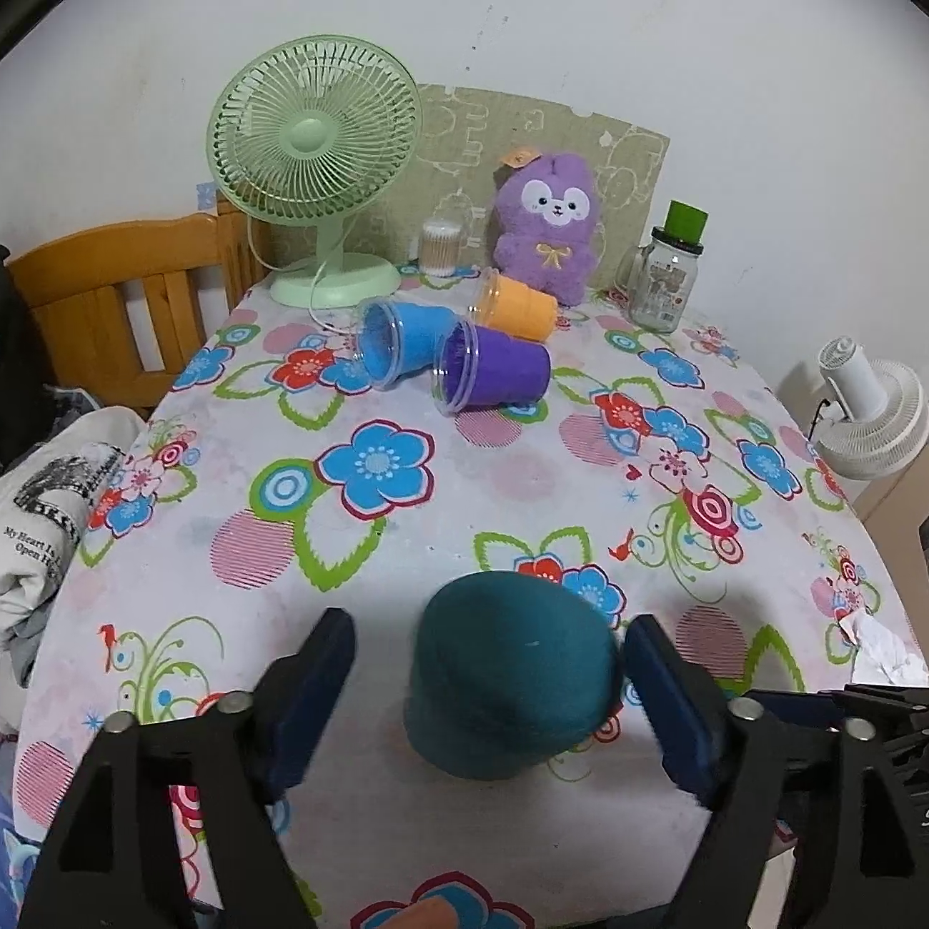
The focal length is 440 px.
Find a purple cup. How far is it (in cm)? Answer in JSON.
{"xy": [483, 366], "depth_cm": 30.9}
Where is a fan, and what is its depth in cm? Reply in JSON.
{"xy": [281, 159], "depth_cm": 28.7}
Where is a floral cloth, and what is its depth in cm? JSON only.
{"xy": [281, 492], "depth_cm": 27.3}
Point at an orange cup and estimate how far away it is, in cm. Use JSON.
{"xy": [507, 304], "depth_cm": 40.5}
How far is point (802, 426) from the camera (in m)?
0.88
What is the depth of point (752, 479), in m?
0.36
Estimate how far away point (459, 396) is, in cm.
31.8
